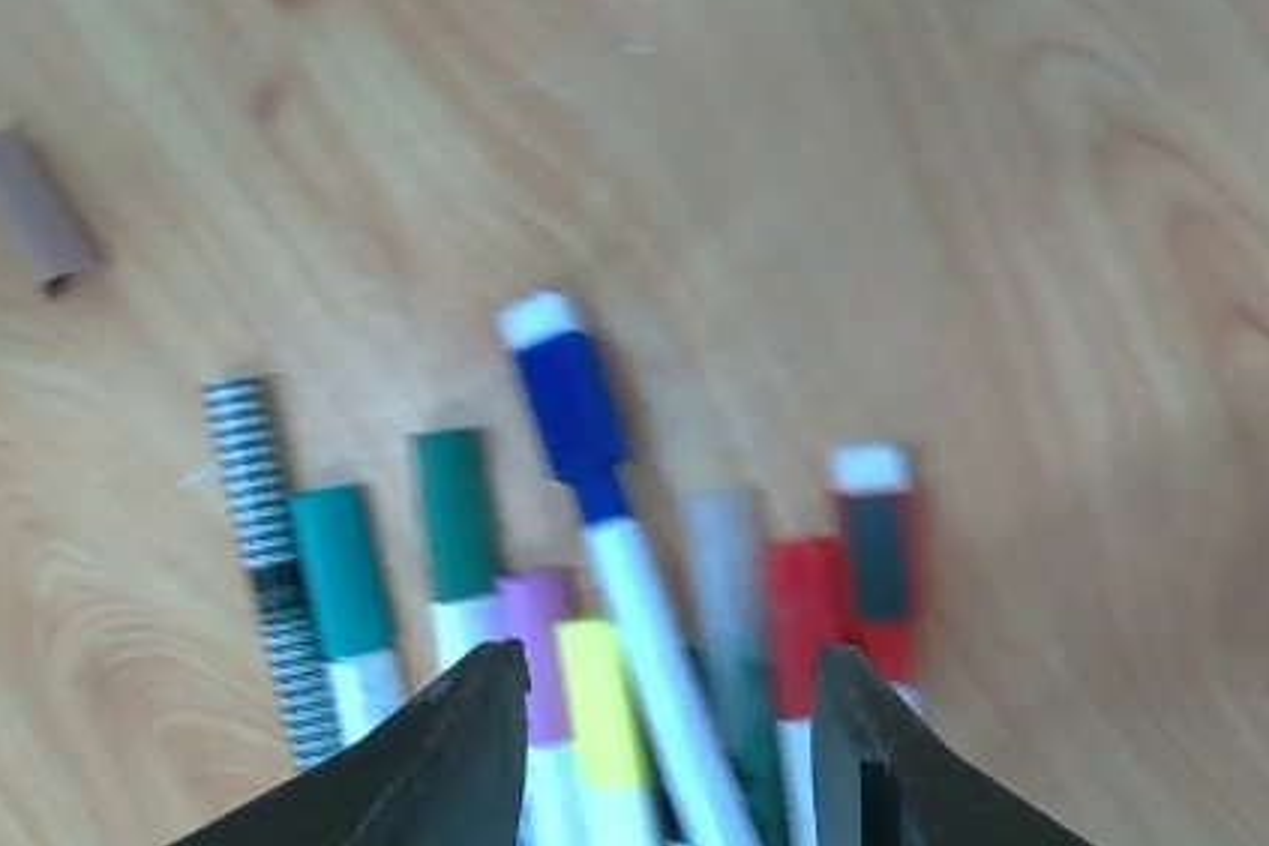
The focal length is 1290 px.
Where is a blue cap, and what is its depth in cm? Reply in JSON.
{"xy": [547, 340], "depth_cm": 22.0}
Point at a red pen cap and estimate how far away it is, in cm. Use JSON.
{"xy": [805, 559], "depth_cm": 21.7}
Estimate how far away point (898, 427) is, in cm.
22.3
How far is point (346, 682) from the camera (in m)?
0.234
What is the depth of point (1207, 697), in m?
0.220
